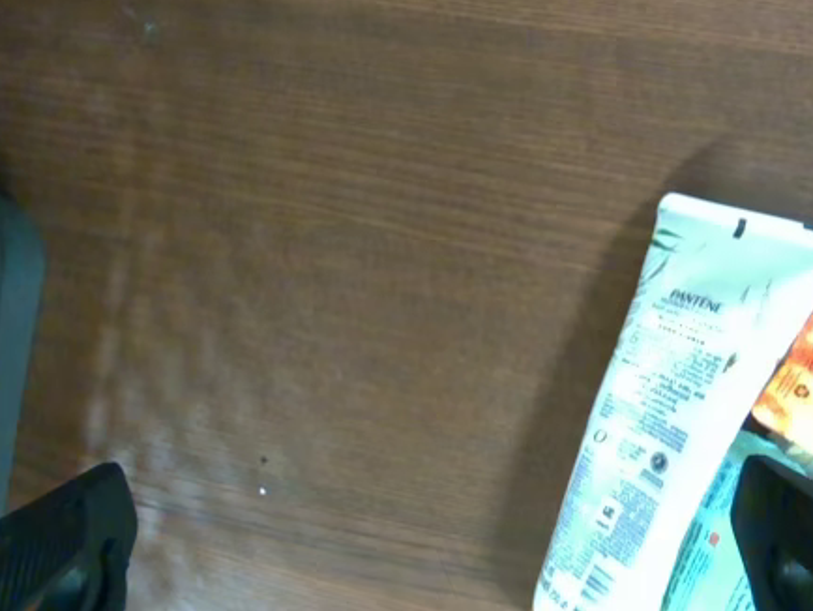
- gripper tip distance to the white Pantene tube at (x=742, y=267): 0.182 m
